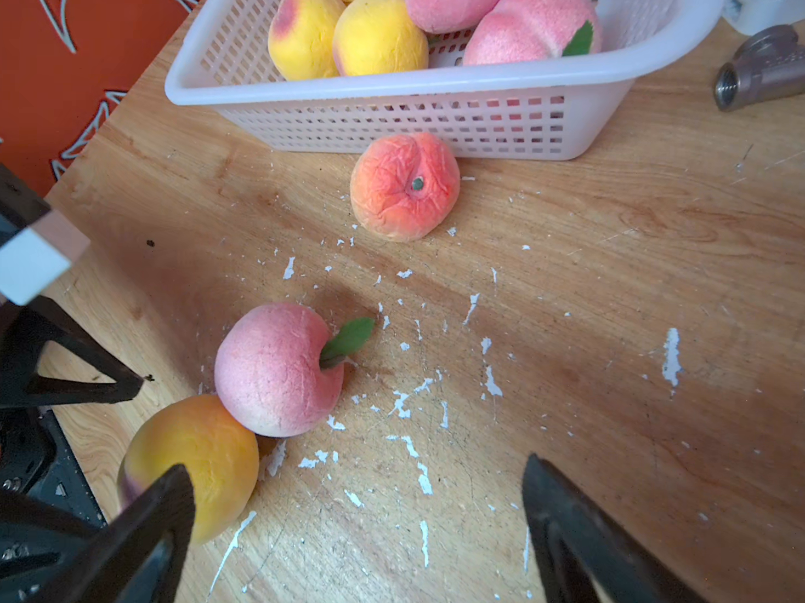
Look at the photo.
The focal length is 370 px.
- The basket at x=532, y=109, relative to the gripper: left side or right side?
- right
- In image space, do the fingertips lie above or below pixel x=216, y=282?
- below
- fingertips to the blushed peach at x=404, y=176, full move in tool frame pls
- right by 2.6 cm, up by 3.7 cm and forward by 16.1 cm
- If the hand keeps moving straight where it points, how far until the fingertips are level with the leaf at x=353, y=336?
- about 12.8 cm
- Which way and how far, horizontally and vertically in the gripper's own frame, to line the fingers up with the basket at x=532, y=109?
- right by 9.2 cm and up by 7.2 cm
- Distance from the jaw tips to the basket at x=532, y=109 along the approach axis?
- about 15.3 cm
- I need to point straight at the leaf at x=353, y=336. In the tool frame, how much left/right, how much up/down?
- left by 0.5 cm and down by 4.9 cm
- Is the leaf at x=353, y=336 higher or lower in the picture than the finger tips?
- higher
